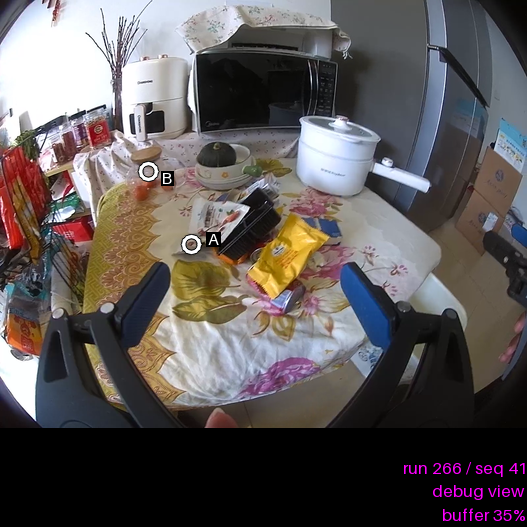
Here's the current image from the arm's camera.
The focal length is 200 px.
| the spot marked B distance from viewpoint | 434 mm |
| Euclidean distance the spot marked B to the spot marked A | 227 mm |
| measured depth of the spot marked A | 347 mm |
